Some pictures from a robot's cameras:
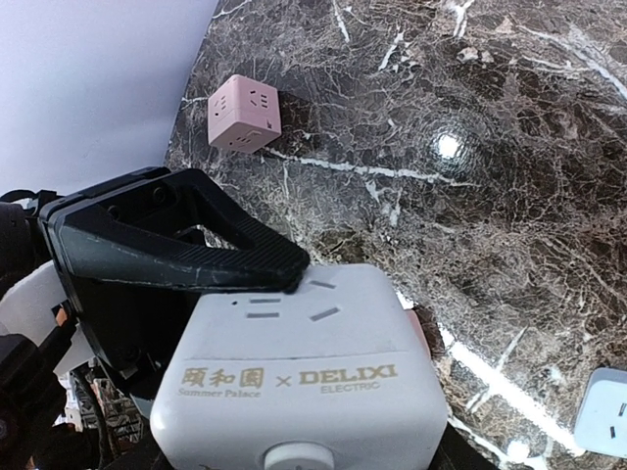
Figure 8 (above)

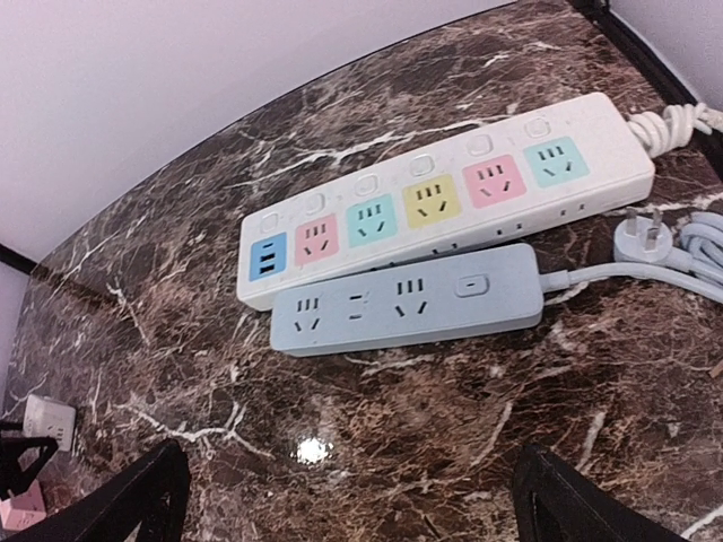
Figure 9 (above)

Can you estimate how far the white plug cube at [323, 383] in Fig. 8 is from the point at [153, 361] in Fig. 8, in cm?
11.5cm
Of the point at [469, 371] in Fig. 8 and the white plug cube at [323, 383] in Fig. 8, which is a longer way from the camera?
the point at [469, 371] in Fig. 8
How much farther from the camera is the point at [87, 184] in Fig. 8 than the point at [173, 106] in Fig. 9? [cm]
10.9cm
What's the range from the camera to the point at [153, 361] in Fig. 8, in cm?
13.7cm
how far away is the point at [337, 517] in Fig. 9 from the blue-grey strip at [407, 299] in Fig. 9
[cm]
14.4cm
